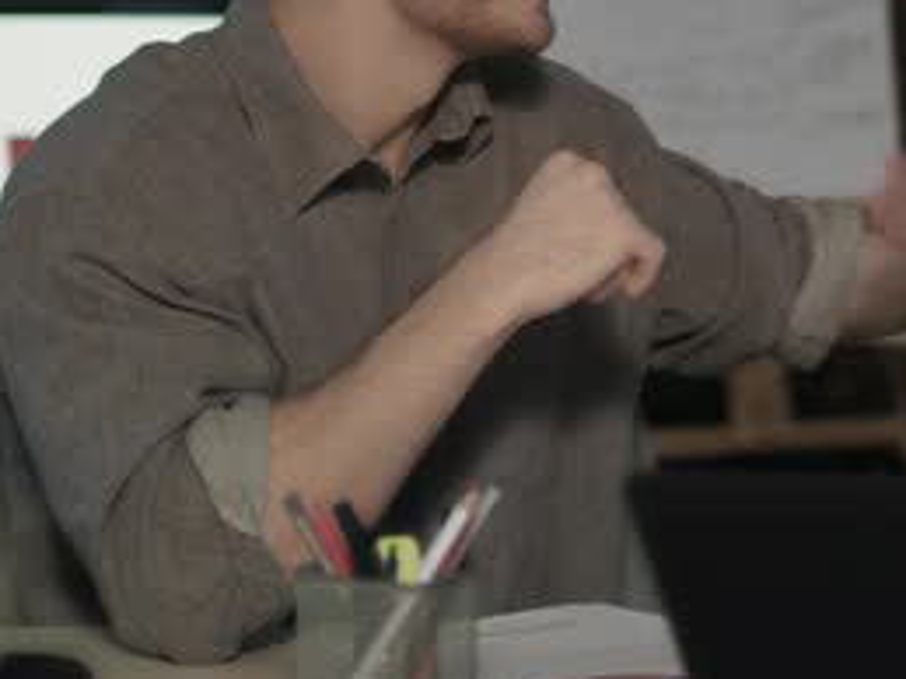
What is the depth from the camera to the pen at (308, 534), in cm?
129.8
